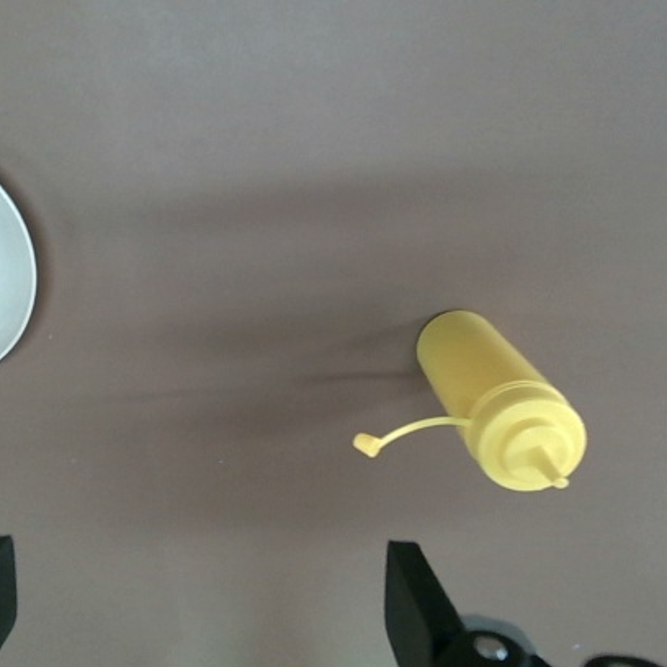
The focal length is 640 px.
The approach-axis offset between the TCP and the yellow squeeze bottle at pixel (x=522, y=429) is 19cm.
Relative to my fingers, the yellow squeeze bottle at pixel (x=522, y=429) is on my right.
